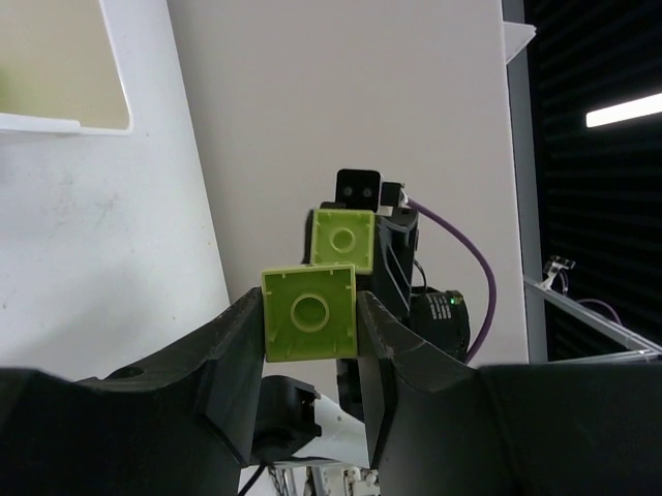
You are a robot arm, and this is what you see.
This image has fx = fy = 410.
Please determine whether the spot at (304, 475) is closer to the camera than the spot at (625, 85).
yes
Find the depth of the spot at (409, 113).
It's 0.70 meters away.
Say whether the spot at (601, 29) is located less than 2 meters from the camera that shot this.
no
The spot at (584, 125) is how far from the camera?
Depth: 3.22 meters.
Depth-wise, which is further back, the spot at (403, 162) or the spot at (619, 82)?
My answer is the spot at (619, 82).
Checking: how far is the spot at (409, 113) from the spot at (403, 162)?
Estimated: 0.08 meters.
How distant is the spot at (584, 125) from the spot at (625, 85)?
They're about 0.44 meters apart.
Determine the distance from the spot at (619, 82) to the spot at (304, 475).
Roughly 3.28 meters in a straight line.
